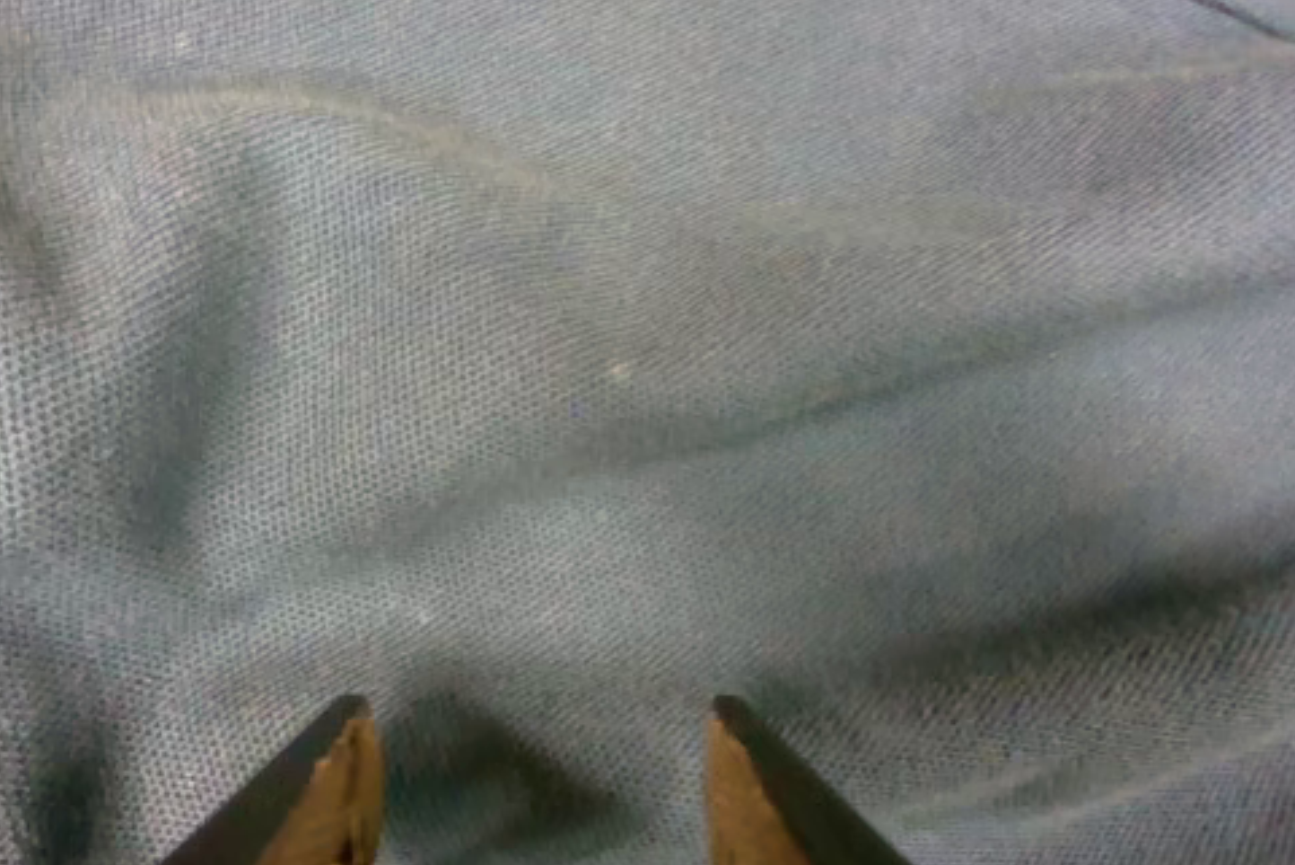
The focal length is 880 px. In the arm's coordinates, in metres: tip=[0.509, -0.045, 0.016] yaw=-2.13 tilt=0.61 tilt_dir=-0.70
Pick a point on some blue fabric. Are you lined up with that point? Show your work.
Blue fabric: at (537, 338)
Spot straight below the gripper: (525, 707)
Offset right in the picture ≈ 0.001 m
Offset up in the picture ≈ 0.051 m
Picture right, in the arm's axes = (cos(yaw), sin(yaw)) = (cos(-2.13), sin(-2.13)) = (-0.531, -0.848)
Picture up, in the arm's axes = (-sin(yaw), cos(yaw)) = (0.848, -0.531)
Move = offset right · picture right + offset up · picture up = 0.001 · (-0.531, -0.848) + 0.051 · (0.848, -0.531) = (0.043, -0.028) m
Target = tip + move = (0.509, -0.045) + (0.043, -0.028) = (0.552, -0.073) m
Distance to move = √(0.043² + (-0.028)²) = 0.051 m
Lined up (within 0.02 m)? 0.051 ≥ 0.02, so no
